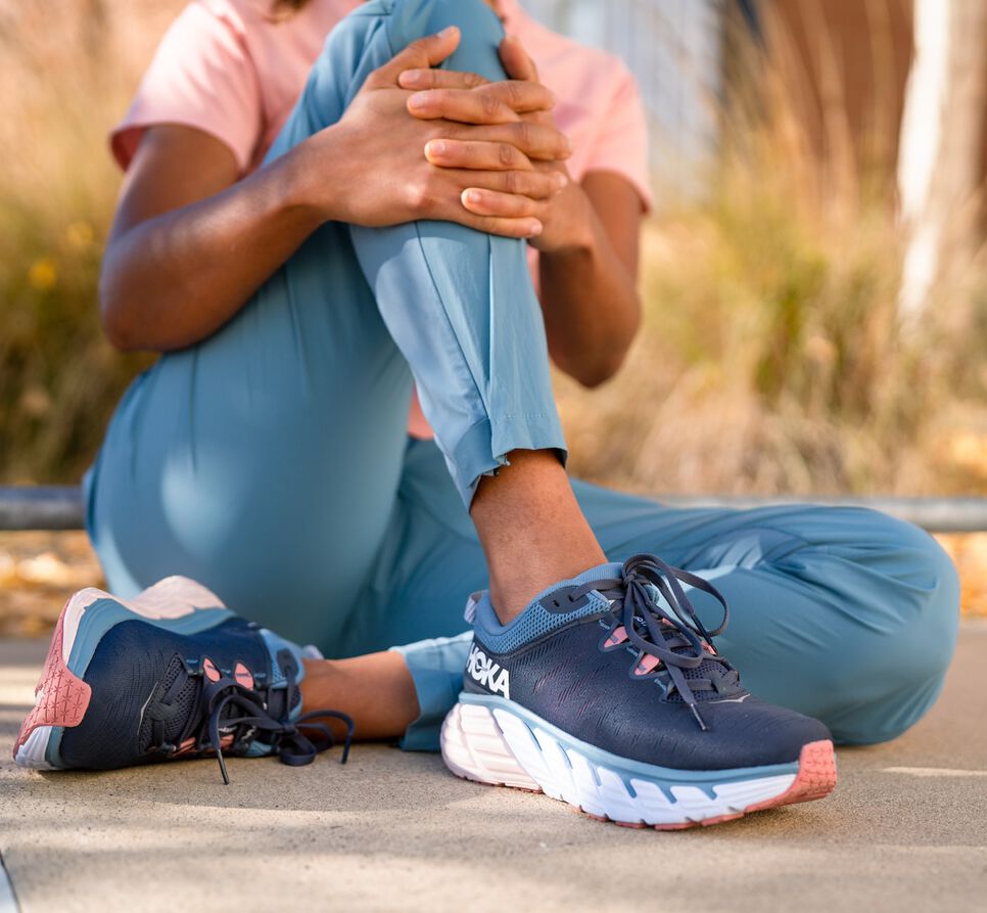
The camera sees the knit shoe upper at pixel (632,672) at a depth of 130 centimeters.
From the camera's viewpoint, the farther of the pink outsole at pixel (800,791) and the pants cuff at pixel (433,686) is the pants cuff.
The shirt sleeve at pixel (624,136) lies at roughly 193 centimeters from the camera.
At its longest, the knit shoe upper at pixel (632,672) measures roughly 26 centimeters.
